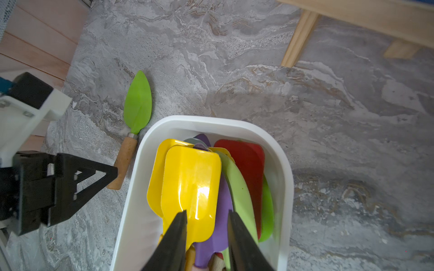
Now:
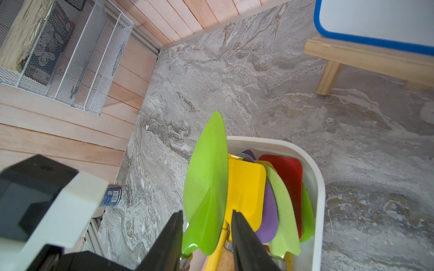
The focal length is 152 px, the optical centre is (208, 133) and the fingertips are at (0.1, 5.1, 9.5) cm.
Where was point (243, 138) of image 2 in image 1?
[196, 118]
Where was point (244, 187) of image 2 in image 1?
[194, 185]
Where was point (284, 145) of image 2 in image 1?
[245, 128]
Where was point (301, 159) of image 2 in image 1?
[264, 144]
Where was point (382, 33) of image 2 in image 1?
out of view
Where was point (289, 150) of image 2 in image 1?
[251, 133]
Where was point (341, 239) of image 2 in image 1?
[299, 233]
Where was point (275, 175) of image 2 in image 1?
[232, 165]
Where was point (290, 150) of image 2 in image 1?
[252, 134]
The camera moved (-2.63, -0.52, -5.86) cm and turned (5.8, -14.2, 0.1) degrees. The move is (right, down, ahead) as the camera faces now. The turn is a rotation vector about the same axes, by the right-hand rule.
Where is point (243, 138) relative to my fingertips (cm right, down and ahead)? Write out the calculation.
In image 1: (196, 118)
Lens distortion: small
Corrected for the turn = (196, 118) rotated by (-5.8, 14.2, -0.1) degrees = (234, 133)
Disparity in x = 234 - 243 = -9 px, too small to triangulate
Depth ≈ 21.6 cm
Right of the camera = (x - centre x) × depth / focal length = (243 - 208) × 21.6 / 152 = 5.0 cm
Down from the camera = (y - centre y) × depth / focal length = (138 - 133) × 21.6 / 152 = 0.7 cm
From the fingertips = (right, down, depth) - fingertips = (5.0, 0.7, 21.6) - (0.1, 5.1, 9.5) = (4.9, -4.4, 12.1) cm
If I closed now, would that point be between the fingertips? no
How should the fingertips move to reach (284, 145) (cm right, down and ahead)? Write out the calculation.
In image 1: (245, 128)
Lens distortion: small
Corrected for the turn = (245, 128) rotated by (-5.8, 14.2, -0.1) degrees = (289, 144)
Disparity in x = 289 - 284 = 5 px, too small to triangulate
Depth ≈ 18.0 cm
Right of the camera ≈ 9.1 cm
Down from the camera ≈ 1.3 cm
From the fingertips = (right, down, depth) - fingertips = (9.1, 1.3, 18.0) - (0.1, 5.1, 9.5) = (9.0, -3.8, 8.5) cm
If I closed now, would that point be between the fingertips? no
